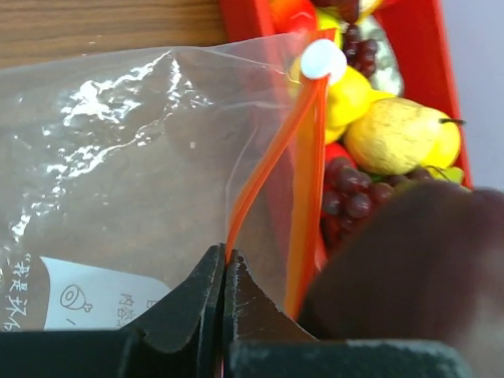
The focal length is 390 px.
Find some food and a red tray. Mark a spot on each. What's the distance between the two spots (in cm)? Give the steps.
Food: pixel (395, 135), depth: about 33.9 cm
Red tray: pixel (413, 21), depth: about 49.0 cm
Gap in the image plane: about 18.5 cm
Depth gap = 49.0 - 33.9 = 15.1 cm
Total distance = sqrt(gap in the image plane^2 + depth gap^2) = sqrt(18.5^2 + 15.1^2) = 23.9 cm
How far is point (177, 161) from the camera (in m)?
0.350
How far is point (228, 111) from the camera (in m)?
0.341
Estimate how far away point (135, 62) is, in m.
0.332
